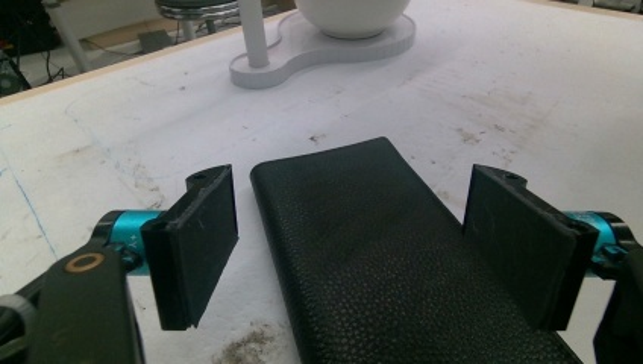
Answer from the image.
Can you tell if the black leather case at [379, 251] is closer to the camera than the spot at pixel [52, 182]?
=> Yes
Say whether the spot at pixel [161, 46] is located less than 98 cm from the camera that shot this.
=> No
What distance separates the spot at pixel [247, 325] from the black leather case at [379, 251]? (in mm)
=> I'd say 67 mm.
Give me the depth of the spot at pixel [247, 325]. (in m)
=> Depth: 0.142 m.
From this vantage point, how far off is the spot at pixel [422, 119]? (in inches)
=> Around 10.7 in.
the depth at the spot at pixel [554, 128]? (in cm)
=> 25.8 cm from the camera.
